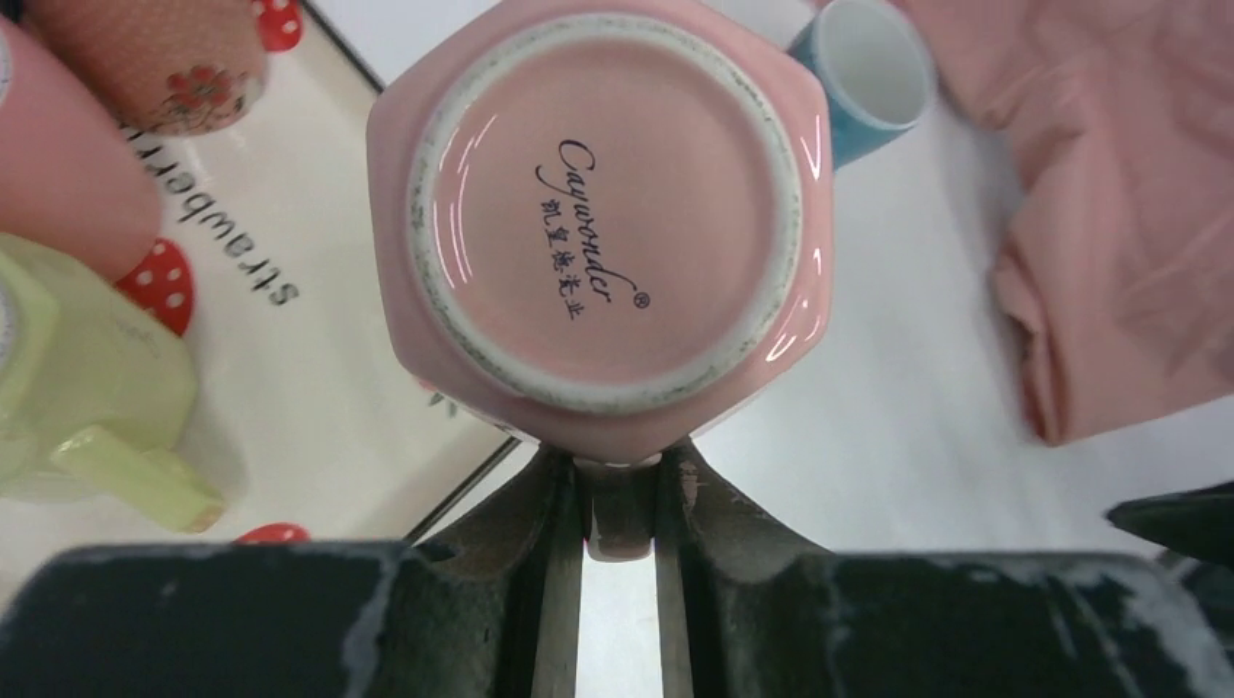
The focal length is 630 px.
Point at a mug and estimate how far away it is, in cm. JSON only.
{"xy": [601, 218], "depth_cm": 8.8}
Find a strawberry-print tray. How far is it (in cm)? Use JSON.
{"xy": [332, 450], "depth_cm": 28.7}
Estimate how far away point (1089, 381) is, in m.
0.452
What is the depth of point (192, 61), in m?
0.256
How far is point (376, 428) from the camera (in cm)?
29.6
